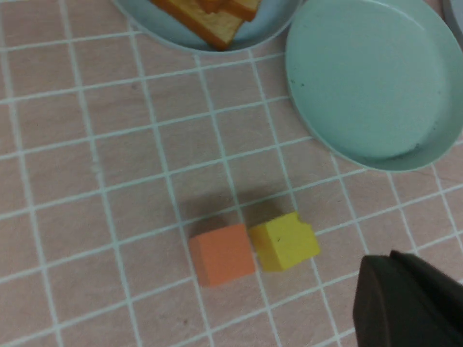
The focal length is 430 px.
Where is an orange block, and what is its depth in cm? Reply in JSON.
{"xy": [222, 253], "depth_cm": 29.4}
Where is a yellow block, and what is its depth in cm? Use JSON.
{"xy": [284, 240], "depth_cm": 30.8}
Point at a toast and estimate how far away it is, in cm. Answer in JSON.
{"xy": [215, 27], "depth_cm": 34.6}
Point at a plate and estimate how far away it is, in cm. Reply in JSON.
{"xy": [378, 77], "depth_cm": 41.4}
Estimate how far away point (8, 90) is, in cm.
31.3
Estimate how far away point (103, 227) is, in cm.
30.9
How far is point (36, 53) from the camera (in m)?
0.33
